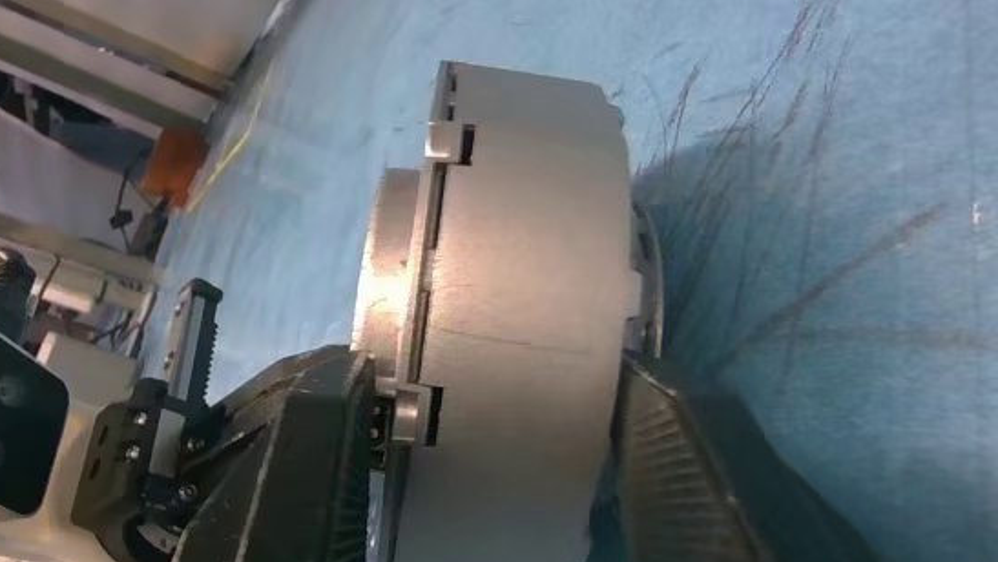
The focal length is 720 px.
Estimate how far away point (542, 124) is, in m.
0.108
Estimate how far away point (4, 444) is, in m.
0.178
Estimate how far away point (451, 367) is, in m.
0.093
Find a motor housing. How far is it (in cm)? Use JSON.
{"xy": [533, 404], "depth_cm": 9.2}
